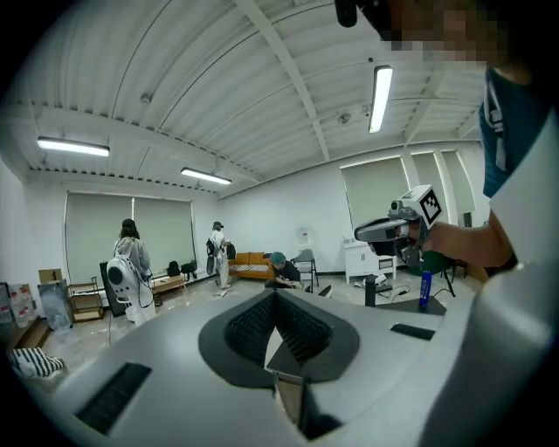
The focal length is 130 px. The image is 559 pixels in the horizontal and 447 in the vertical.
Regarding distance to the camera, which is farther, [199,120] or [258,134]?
[258,134]

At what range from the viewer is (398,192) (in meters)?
2.570

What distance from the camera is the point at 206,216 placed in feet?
14.763

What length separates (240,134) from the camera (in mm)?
2048

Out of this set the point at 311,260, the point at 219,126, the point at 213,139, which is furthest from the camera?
the point at 311,260

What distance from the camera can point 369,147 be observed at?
8.315 feet

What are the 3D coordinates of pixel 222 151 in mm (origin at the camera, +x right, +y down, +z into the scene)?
(-1205, -1498, 2402)

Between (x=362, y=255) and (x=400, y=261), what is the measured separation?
3.727 ft

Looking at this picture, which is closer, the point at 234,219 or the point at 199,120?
the point at 199,120

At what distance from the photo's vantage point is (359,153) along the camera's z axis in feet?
8.833

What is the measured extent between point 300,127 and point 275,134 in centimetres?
48.1

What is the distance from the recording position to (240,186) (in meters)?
4.294

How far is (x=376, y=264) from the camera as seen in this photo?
233.8 cm

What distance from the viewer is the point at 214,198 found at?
15.844 ft

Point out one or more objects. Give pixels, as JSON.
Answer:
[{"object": "small blue bottle", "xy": [425, 290]}]

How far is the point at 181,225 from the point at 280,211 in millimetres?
3300

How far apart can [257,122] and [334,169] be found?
227.3 cm

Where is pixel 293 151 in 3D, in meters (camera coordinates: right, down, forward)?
(0.296, -1.695, 2.855)
